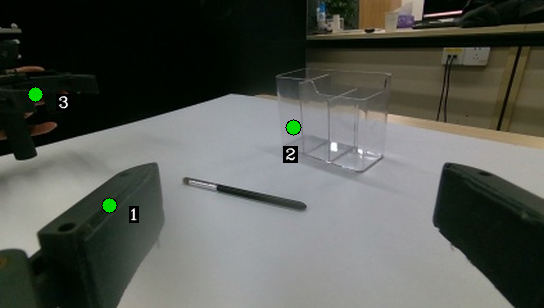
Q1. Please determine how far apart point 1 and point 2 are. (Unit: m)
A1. 0.310 m

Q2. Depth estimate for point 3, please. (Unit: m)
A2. 0.357 m

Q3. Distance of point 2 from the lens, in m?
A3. 0.361 m

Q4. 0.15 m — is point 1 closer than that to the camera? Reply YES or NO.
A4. YES

